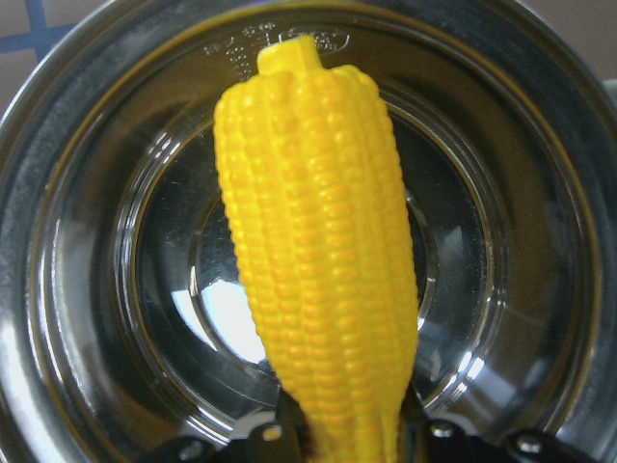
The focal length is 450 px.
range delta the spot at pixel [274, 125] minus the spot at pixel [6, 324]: -0.052 m
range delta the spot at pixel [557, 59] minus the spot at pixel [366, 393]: 0.034 m
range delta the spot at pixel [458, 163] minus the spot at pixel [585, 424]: 0.055 m
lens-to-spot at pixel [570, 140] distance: 0.160 m
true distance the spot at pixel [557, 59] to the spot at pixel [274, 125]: 0.108 m
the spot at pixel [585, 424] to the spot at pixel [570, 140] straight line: 0.103 m
